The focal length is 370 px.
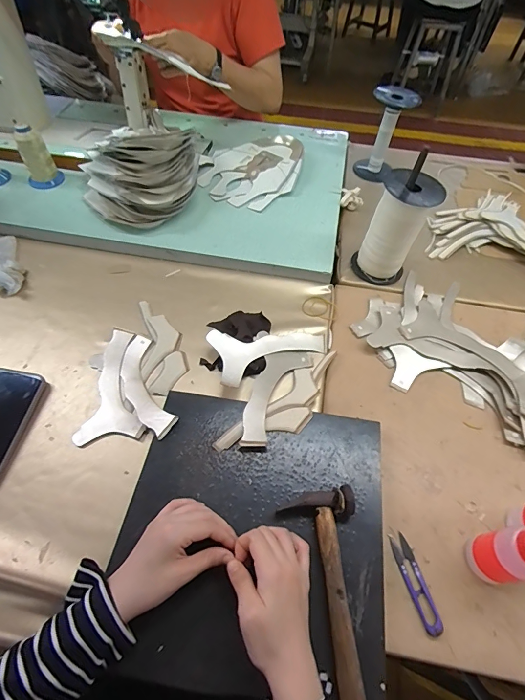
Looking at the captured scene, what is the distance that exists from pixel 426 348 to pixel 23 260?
71.4cm

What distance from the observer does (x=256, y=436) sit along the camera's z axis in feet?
1.59

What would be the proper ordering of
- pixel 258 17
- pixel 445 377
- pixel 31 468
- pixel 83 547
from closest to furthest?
pixel 83 547 < pixel 31 468 < pixel 445 377 < pixel 258 17

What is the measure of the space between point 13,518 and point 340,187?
0.80 meters

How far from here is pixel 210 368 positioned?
0.57 metres

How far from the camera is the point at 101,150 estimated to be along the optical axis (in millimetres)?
703

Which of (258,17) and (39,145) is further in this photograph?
(258,17)

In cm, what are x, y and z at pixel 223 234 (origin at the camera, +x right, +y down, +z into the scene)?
(-7.3, -21.9, 70.3)

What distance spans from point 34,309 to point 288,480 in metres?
0.50

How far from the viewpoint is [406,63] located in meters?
2.19

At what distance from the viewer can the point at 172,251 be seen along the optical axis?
69.4 cm

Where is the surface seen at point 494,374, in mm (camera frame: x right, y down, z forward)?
(353, 37, 566)

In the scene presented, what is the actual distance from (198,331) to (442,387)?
15.42 inches

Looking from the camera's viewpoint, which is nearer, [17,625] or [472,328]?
[17,625]

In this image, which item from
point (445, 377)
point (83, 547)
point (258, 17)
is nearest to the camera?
point (83, 547)

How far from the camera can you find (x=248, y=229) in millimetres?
711

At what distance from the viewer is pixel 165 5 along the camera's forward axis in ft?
2.68

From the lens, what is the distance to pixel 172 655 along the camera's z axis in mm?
369

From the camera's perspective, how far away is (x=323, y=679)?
1.180 ft

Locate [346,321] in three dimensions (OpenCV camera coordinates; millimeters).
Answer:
(143, -49, 633)

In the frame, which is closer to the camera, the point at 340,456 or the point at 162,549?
the point at 162,549

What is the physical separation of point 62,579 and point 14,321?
0.40 meters

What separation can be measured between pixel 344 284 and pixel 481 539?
432 millimetres
